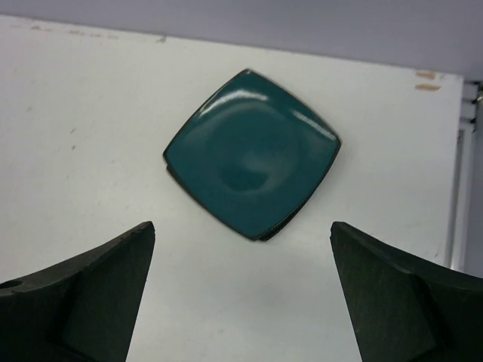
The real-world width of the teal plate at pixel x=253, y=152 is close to 18.9 cm.
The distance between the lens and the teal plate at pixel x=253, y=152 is 39.1 cm.
